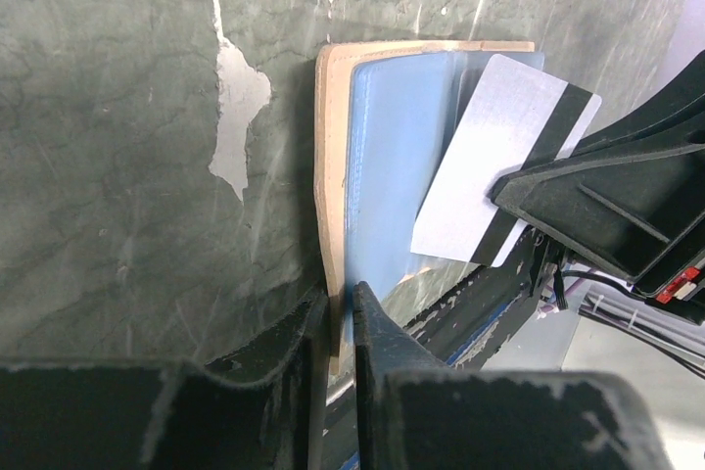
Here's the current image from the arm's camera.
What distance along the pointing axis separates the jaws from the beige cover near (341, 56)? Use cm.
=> 2.4 centimetres
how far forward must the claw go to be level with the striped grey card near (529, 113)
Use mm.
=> 63 millimetres
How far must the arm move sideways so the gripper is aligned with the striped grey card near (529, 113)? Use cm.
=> 7.2 centimetres to the right
